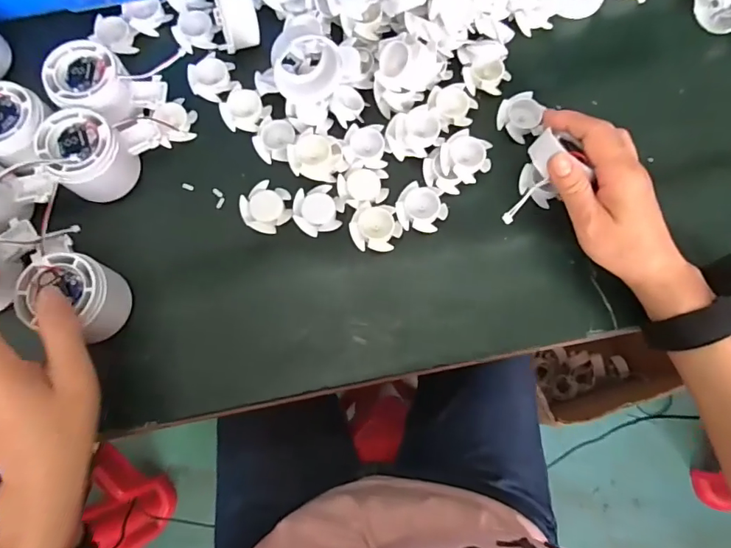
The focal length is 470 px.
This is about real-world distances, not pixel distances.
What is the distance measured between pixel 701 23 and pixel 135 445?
3.873 ft

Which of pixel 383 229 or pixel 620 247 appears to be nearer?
pixel 620 247

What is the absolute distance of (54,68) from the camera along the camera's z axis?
1.170 feet

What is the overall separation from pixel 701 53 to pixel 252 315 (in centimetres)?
47.2

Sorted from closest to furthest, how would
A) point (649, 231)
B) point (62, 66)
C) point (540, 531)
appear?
1. point (649, 231)
2. point (62, 66)
3. point (540, 531)

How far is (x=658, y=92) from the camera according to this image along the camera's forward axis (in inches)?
16.11

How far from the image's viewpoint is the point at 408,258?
37.4 centimetres

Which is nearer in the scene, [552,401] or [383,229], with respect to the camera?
[383,229]

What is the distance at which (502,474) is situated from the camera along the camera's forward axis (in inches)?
19.20

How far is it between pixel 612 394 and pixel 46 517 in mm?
1035

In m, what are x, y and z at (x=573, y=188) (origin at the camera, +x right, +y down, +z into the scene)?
(0.146, -0.060, 0.328)

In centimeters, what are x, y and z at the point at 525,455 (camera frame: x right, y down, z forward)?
(17.9, 20.3, 52.3)

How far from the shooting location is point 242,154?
0.395 m

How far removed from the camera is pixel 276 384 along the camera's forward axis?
0.352m

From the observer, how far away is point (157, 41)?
430 mm

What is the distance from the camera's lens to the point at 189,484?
986 mm

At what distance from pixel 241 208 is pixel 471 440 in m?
0.358

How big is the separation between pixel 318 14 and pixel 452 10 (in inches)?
4.47

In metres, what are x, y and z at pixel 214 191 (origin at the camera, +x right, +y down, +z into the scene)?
(-0.126, -0.068, 0.390)

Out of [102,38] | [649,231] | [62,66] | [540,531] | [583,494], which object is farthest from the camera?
[583,494]

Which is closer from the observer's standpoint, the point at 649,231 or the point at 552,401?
the point at 649,231

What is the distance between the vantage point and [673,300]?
318 millimetres

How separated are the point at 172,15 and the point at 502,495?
57.5 cm
